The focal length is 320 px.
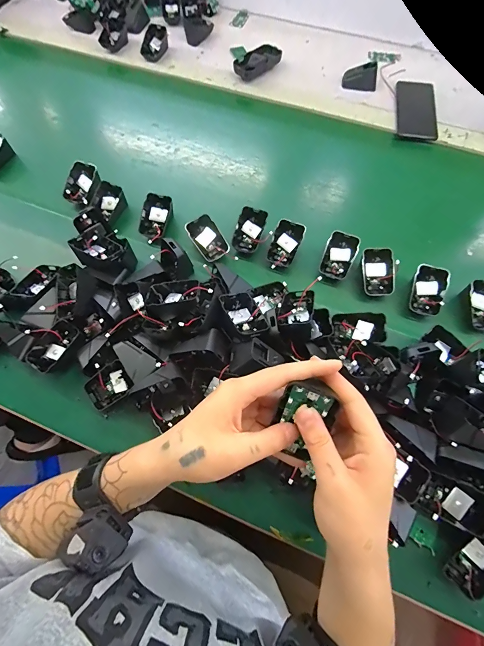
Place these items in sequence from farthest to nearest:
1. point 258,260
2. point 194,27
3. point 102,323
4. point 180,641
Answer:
point 194,27 → point 258,260 → point 102,323 → point 180,641

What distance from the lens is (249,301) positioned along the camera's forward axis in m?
0.418

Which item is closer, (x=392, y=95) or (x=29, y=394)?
(x=29, y=394)

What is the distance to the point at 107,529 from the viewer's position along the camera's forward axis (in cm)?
24.5

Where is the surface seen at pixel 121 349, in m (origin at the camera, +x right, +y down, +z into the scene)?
(-0.152, 0.033, 0.405)

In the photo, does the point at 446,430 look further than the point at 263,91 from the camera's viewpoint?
No

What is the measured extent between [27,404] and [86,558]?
0.287 metres

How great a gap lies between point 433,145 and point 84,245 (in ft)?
2.104

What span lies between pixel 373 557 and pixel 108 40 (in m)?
1.000

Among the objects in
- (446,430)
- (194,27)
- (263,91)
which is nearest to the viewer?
(446,430)

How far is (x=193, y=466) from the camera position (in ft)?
0.766

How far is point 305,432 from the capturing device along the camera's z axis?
24.3 cm

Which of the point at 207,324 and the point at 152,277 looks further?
the point at 152,277

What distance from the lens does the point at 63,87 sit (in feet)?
2.642

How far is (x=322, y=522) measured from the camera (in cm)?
22.8

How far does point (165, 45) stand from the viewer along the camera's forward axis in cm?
70.4

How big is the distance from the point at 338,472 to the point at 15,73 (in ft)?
3.734

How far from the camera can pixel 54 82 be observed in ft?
2.618

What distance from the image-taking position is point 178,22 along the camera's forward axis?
30.25 inches

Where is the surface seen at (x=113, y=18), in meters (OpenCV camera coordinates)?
(-0.289, -0.686, 0.723)

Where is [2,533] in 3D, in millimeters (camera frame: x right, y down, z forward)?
(-214, 188, 286)

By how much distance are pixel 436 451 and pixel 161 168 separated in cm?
60.8

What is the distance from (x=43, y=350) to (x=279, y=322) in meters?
0.315
